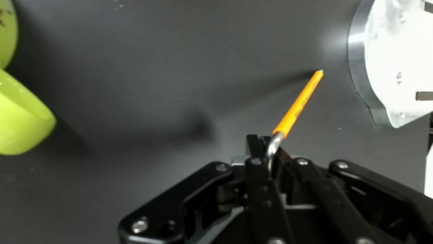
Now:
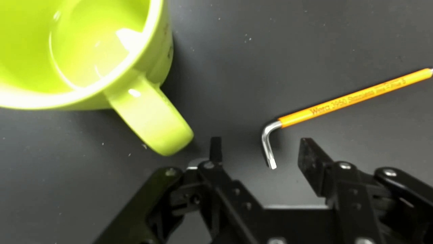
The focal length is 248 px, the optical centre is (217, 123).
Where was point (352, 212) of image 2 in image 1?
on the gripper
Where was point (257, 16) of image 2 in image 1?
out of view
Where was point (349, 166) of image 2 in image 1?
on the gripper
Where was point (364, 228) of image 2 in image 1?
on the gripper
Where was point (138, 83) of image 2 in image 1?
out of view
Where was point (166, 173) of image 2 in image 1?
on the gripper
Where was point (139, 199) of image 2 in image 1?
on the gripper
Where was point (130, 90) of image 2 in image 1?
out of view
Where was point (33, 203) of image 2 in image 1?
out of view
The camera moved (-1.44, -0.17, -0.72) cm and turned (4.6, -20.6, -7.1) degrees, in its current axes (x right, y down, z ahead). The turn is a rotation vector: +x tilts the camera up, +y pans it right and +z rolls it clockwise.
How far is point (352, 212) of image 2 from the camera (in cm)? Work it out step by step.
Match in image 1: it moves with the camera, so can't triangulate
Depth by eye: about 8.4 cm
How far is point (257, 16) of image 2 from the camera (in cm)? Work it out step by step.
Match in image 1: out of view, so can't triangulate
Depth by eye: about 18.3 cm
